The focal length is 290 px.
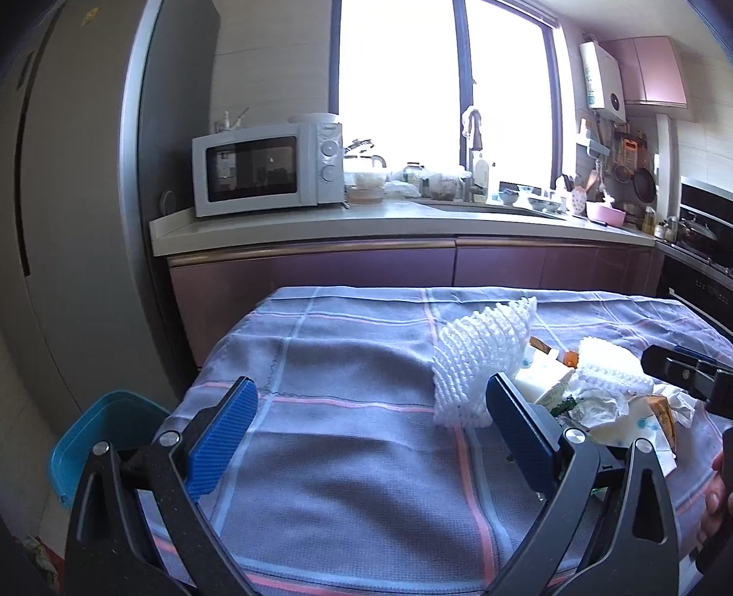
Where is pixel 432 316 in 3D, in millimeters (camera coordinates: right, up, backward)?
(88, -24, -371)

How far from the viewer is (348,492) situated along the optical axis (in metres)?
0.152

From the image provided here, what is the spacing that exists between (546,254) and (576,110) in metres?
1.295

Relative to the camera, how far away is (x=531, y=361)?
21.4 centimetres

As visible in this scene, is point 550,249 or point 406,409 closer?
point 406,409

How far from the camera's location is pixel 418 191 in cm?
111.3

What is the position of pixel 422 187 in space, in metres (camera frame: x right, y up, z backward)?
(0.242, 0.481, -1.163)

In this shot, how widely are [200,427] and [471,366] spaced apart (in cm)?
18.7

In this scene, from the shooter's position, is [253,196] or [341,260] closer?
[341,260]

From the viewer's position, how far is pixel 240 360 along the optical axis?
0.886 ft

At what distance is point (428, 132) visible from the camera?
119.7 centimetres

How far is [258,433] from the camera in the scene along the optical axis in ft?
0.625

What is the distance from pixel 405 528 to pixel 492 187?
140.2 centimetres

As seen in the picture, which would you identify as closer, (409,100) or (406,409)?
(406,409)

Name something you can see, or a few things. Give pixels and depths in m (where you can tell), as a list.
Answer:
- standing foam net [479,359]
- tall grey fridge [81,206]
- kitchen counter [368,225]: 0.630 m
- teal bin [104,433]
- microwave [266,169]: 0.709 m

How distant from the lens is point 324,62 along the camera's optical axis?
881 mm

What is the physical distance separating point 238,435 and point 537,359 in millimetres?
236

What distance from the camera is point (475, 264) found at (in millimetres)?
721
